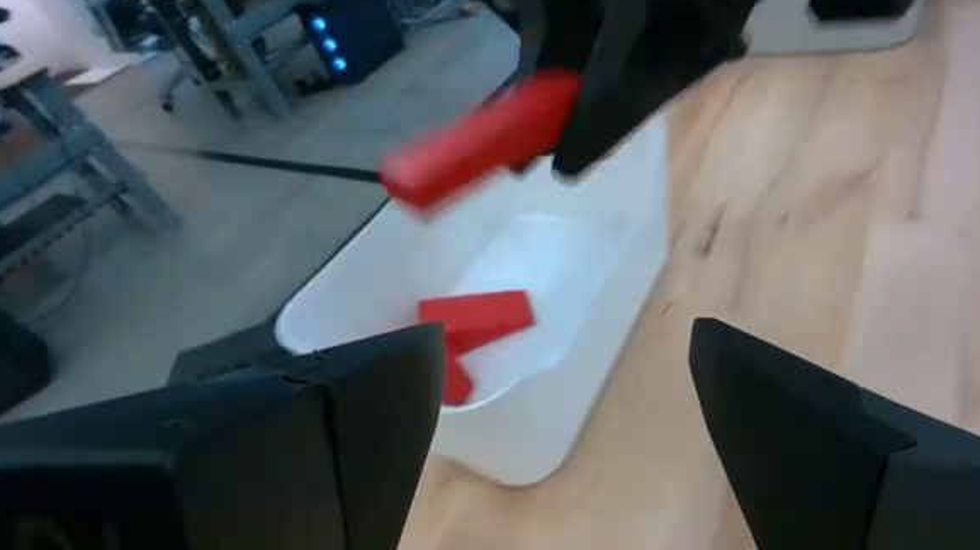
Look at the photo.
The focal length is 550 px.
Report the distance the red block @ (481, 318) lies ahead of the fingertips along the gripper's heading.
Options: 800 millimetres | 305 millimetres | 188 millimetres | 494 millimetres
188 millimetres
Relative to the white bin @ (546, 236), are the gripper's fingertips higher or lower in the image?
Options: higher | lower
lower
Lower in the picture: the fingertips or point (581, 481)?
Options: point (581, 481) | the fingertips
point (581, 481)
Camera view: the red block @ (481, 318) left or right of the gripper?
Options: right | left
left
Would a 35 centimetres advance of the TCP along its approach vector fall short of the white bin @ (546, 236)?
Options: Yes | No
No
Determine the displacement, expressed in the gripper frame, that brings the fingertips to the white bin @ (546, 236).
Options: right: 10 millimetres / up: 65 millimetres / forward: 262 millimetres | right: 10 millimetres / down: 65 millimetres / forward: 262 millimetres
right: 10 millimetres / down: 65 millimetres / forward: 262 millimetres
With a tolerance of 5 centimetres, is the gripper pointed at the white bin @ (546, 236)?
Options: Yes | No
No
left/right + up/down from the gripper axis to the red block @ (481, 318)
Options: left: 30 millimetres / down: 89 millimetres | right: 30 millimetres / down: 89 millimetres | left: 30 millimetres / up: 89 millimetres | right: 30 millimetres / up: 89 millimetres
left: 30 millimetres / down: 89 millimetres
